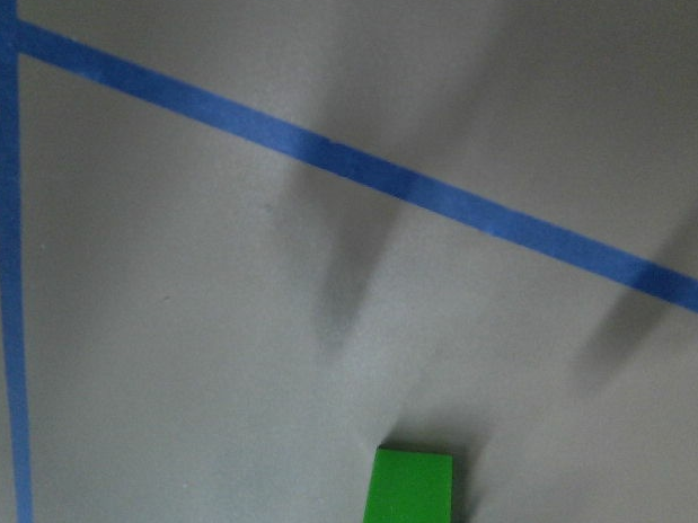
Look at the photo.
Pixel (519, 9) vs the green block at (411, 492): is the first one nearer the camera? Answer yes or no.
yes
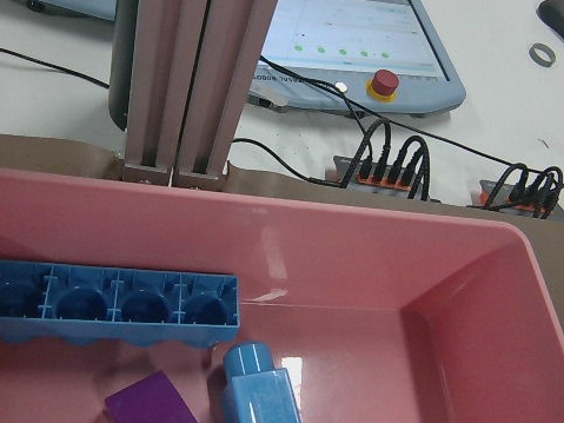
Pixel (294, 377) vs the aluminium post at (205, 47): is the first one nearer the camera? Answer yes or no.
no
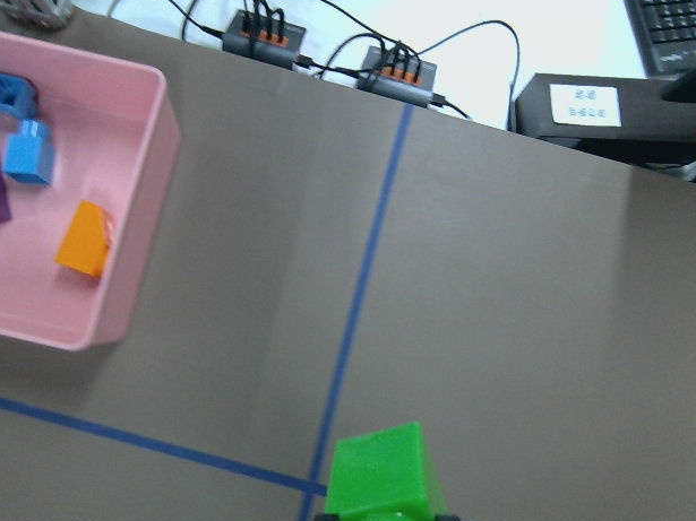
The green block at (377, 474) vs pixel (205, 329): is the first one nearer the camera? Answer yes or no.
yes
